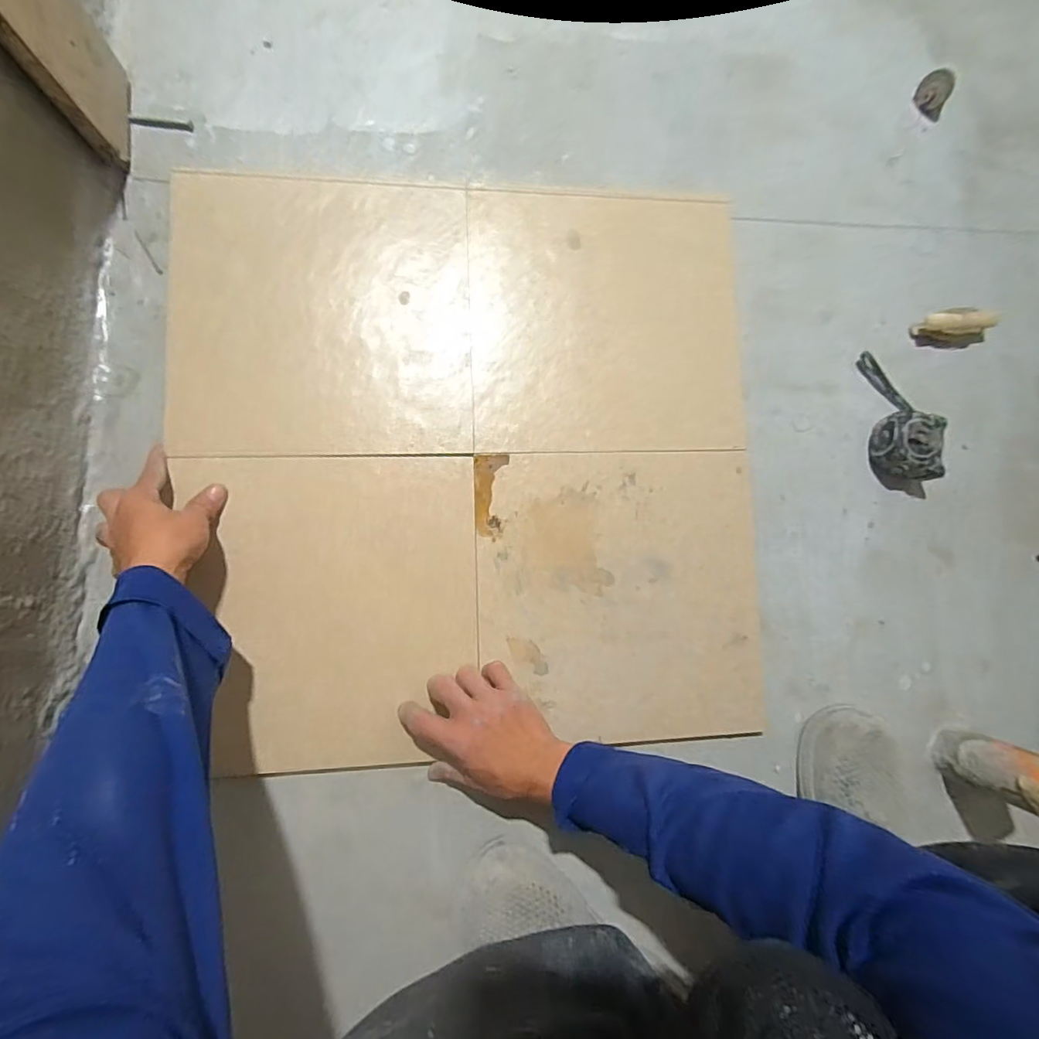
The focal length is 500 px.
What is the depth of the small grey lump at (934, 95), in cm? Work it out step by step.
Endpoints: (947, 67), (922, 116)
Actual size ≈ 6.8 cm
Size in the image = √((947 - 922)² + (116 - 67)²) = 55 px
Distance = focal length × actual size / size in the image = 500 × 6.8 / 55 = 61.8 cm
